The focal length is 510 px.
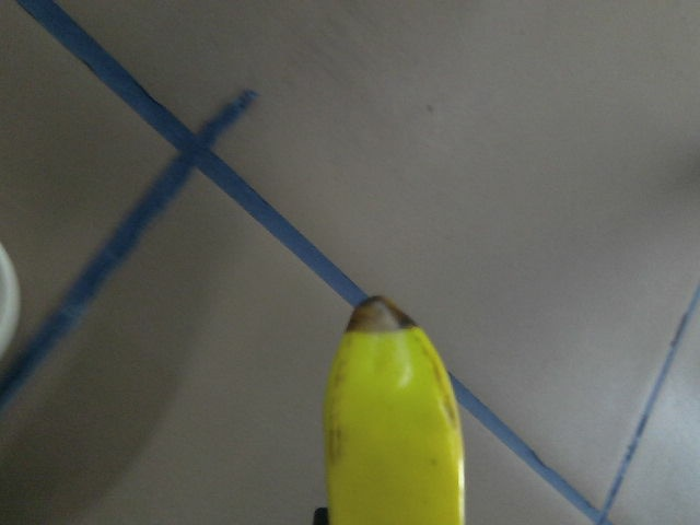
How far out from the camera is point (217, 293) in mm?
228

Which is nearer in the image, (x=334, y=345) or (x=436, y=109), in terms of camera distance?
(x=334, y=345)

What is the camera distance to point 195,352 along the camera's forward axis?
0.225 meters

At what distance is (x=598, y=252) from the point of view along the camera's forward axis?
1.220 ft

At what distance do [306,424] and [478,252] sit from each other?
143 millimetres

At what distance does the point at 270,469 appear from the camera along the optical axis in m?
0.248

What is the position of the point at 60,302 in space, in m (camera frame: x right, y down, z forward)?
(-0.112, 0.014, 0.196)

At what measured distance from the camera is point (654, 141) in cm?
39.9

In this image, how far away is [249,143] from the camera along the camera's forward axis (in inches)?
9.08

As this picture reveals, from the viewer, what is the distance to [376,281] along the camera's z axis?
27.2cm

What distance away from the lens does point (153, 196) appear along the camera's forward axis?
211mm

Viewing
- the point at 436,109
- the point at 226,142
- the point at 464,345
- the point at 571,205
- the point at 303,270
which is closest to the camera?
the point at 226,142

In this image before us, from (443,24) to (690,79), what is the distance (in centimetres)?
27.0

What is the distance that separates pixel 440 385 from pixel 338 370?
0.092 feet

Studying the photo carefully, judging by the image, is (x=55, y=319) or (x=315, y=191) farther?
(x=315, y=191)

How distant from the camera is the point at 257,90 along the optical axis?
0.756 feet

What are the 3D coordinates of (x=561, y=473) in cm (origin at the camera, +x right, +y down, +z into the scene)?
(15.3, 15.1, 36.8)

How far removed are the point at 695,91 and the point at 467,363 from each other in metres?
0.322

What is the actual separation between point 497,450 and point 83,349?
0.834ft

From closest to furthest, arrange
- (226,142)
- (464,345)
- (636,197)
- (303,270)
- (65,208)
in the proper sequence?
1. (65,208)
2. (226,142)
3. (303,270)
4. (464,345)
5. (636,197)

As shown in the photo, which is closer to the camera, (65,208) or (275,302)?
(65,208)

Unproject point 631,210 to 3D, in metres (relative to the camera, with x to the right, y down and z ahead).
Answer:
(0.216, -0.042, 0.390)

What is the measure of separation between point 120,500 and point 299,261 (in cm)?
12.8
